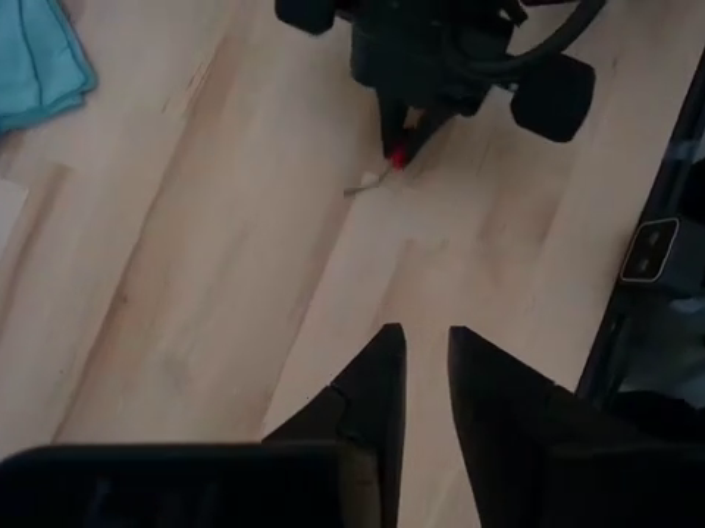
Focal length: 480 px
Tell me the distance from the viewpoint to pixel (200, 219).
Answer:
35.9 cm.
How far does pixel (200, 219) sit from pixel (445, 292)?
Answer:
18.8 cm.
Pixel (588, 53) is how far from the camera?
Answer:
34.4 cm.
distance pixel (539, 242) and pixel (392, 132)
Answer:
13.2 cm.
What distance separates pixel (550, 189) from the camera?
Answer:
34.0 cm.
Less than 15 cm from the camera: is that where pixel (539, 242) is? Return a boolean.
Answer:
False
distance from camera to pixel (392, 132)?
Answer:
32.6 cm.
